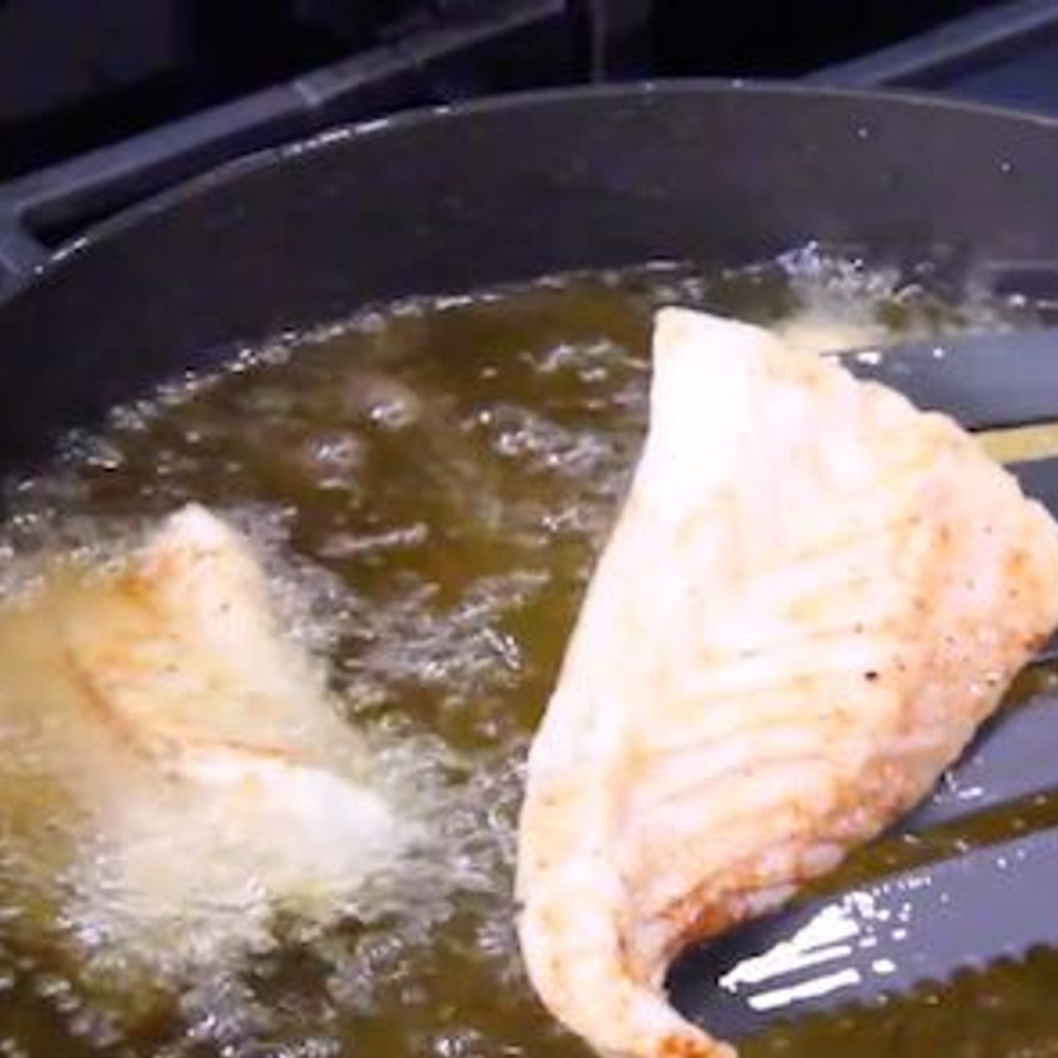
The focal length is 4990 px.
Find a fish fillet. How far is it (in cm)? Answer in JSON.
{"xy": [763, 673], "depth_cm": 73.6}
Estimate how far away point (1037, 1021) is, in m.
0.714
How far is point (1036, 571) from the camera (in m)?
0.743
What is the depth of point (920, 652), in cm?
73.3
